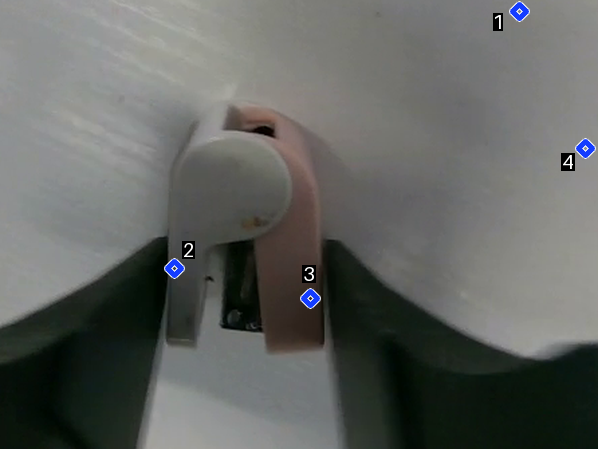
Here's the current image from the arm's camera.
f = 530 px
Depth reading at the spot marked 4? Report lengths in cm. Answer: The spot marked 4 sits about 13.6 cm away.
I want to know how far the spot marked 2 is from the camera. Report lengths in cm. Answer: 12.2 cm, roughly.
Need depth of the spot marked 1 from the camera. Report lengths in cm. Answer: About 12.0 cm from the camera.
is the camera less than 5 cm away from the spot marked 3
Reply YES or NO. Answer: NO
